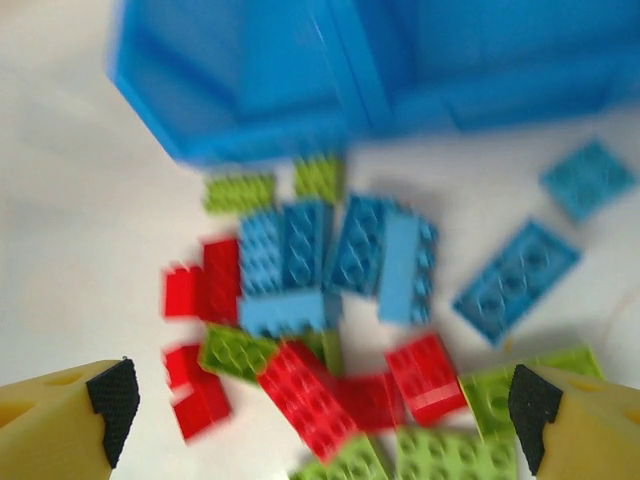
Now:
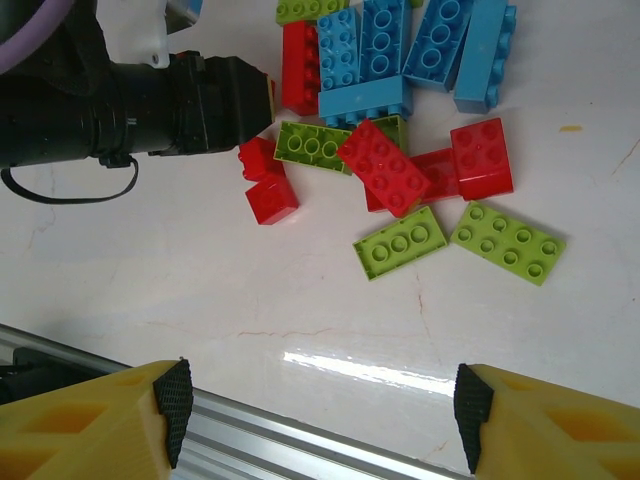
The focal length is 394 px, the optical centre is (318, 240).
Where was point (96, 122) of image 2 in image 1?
out of view
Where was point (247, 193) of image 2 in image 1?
[173, 405]
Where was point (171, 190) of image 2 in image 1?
hidden
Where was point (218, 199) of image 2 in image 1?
[149, 399]
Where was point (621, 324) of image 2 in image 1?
out of view
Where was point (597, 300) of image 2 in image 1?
out of view
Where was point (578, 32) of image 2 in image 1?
[500, 242]
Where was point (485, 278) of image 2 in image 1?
out of view
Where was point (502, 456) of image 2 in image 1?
on the gripper
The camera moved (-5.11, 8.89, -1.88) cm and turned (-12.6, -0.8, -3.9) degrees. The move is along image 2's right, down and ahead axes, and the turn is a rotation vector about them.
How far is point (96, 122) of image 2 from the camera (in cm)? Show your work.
Match in image 1: out of view, so can't triangulate
Estimated depth ≈ 21.9 cm
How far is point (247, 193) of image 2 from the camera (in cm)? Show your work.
Match in image 1: (173, 405)
Lens distortion: small
With the camera's turn undone = (173, 405) rotated by (12.6, 0.8, 3.9) degrees = (180, 301)
Parallax in y = 301 - 193 = 108 px
Pixels from centre = 301 - 240 = 61 px
Depth = (focal length × move down - pixels from centre × move ahead) / parallax = (394 × 8.89 - 61 × (-1.88)) / 108 = (3502.66 - (-114.68)) / 108 = 3617.34 / 108 = 33.5 cm
